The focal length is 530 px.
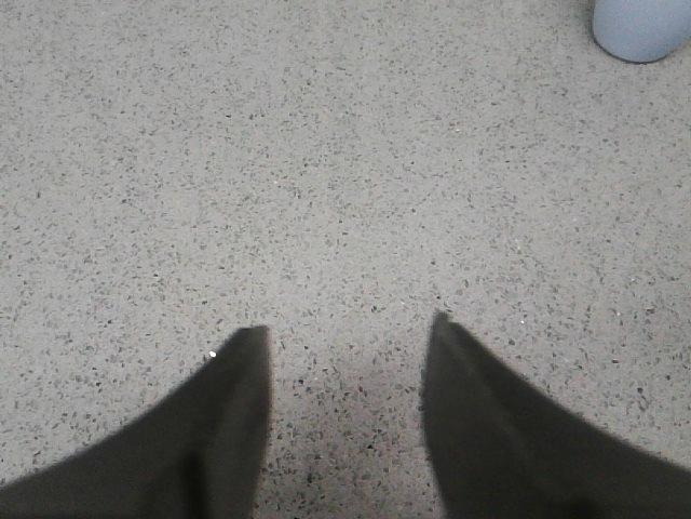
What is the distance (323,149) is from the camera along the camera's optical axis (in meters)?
0.313

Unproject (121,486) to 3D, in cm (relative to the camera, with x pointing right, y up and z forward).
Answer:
(-2.7, -3.0, 6.3)

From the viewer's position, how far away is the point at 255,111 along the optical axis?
0.327 metres

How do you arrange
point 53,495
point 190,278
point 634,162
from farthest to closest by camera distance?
1. point 634,162
2. point 190,278
3. point 53,495

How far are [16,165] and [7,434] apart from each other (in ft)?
0.496

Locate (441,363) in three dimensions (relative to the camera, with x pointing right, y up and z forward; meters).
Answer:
(0.019, -0.026, 0.106)

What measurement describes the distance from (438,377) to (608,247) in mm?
215

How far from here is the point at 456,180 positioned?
304 mm

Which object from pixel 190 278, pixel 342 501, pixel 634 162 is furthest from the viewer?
pixel 634 162

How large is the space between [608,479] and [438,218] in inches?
9.14

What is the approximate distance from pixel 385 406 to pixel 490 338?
0.061m

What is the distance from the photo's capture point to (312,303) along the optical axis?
0.268 meters

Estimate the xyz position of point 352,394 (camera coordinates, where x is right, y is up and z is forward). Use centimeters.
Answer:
(0.3, -7.4, 24.7)

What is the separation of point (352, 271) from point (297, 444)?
0.287 feet

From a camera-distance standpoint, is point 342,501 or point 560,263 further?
point 560,263

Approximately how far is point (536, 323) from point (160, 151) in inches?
9.00

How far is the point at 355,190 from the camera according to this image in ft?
0.984

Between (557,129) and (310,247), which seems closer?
(310,247)

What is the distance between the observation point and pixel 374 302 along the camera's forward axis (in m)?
0.269

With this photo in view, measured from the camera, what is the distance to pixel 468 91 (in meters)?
0.335

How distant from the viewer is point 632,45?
0.334 metres

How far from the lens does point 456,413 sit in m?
0.096
